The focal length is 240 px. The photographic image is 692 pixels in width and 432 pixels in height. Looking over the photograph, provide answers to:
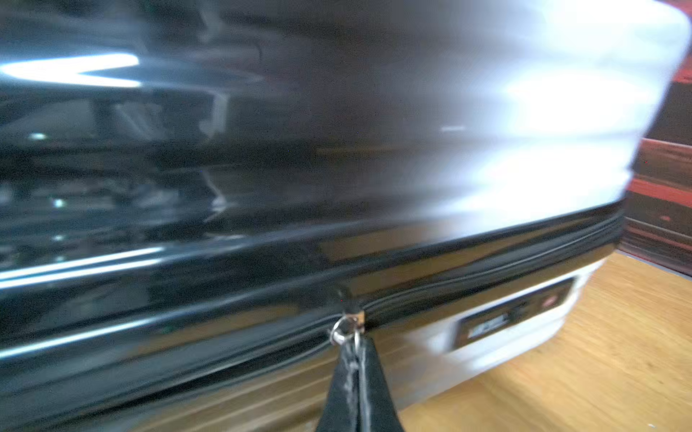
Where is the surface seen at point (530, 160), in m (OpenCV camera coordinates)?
(0.080, -0.022, 0.105)

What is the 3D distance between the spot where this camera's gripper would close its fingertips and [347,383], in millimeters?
22

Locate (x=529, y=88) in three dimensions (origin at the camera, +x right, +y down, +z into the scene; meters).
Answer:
(0.068, -0.044, 0.090)

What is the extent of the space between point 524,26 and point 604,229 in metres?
0.133

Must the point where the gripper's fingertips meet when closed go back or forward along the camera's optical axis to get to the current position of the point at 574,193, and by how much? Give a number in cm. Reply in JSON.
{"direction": "forward", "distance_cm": 3.0}

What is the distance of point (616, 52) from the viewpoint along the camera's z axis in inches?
3.72

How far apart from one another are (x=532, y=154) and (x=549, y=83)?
0.084 feet

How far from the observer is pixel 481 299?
0.134m

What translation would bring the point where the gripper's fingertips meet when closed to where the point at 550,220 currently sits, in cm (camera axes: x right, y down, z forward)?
(10.6, -4.8, 3.1)

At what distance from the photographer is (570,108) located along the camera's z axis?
9.9 cm

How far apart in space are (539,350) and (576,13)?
30.9cm

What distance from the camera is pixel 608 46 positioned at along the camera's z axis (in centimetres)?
9.2

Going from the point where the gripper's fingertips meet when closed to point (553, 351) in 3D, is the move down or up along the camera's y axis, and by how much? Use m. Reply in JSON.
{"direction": "down", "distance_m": 0.091}

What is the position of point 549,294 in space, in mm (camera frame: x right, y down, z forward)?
(133, 49, 158)

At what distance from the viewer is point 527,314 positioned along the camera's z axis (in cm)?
16.5

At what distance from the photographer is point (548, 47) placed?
0.086 metres

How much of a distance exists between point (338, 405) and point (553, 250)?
0.459ft

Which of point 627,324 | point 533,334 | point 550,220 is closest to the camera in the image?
point 550,220

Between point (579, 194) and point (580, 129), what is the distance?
3.7cm

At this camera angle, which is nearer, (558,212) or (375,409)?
(375,409)

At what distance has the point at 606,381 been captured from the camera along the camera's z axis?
24.5 cm

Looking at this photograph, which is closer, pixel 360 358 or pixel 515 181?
pixel 360 358

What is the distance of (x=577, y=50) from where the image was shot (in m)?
0.089

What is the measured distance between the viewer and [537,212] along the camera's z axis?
0.121 metres

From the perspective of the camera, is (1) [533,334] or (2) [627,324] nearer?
(1) [533,334]

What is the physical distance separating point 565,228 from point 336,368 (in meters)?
0.141

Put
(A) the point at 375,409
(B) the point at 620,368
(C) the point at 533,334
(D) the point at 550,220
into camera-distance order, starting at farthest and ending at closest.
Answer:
(B) the point at 620,368 > (C) the point at 533,334 > (D) the point at 550,220 > (A) the point at 375,409
